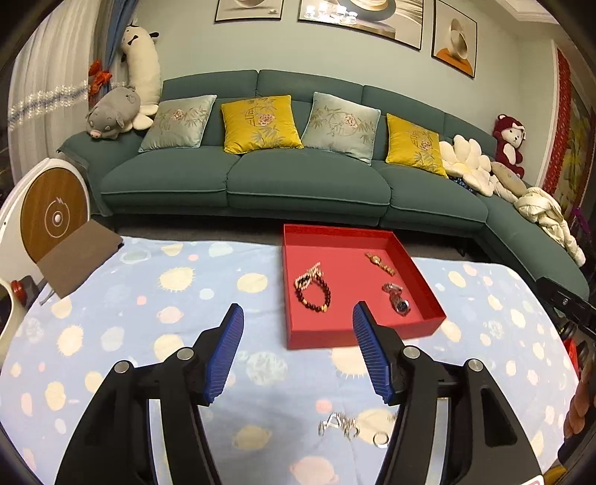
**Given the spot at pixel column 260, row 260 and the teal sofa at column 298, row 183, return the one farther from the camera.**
teal sofa at column 298, row 183

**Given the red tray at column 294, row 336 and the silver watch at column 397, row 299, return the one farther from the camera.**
silver watch

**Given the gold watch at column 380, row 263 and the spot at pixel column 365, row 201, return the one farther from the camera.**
spot at pixel column 365, row 201

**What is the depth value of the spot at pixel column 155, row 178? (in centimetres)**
84.2

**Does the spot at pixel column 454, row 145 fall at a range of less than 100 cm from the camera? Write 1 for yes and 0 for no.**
0

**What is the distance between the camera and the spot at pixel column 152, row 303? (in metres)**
0.310

